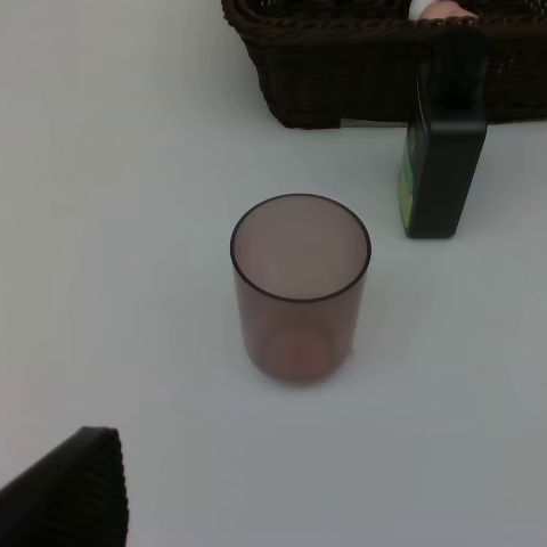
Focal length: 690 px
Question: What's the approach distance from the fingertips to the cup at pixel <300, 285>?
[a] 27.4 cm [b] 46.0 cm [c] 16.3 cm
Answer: a

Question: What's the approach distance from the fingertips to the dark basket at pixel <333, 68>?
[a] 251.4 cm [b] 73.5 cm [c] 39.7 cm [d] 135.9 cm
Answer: c

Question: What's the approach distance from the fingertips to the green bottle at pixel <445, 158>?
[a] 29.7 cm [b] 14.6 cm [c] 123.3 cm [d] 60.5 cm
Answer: a

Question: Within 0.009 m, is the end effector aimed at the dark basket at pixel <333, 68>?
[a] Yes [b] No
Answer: b

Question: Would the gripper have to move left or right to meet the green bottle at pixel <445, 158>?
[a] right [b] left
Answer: a

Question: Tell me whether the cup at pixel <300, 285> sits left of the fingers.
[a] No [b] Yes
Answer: b

